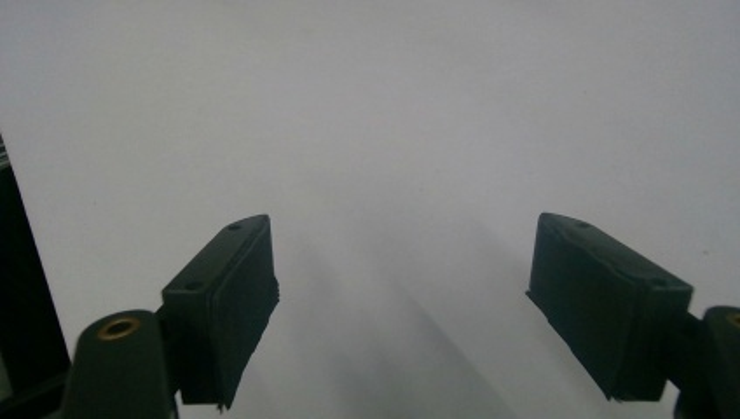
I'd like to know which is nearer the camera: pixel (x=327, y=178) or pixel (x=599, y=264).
pixel (x=599, y=264)
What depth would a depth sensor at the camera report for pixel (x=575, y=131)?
around 186 millimetres
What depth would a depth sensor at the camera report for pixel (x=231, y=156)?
around 177 millimetres
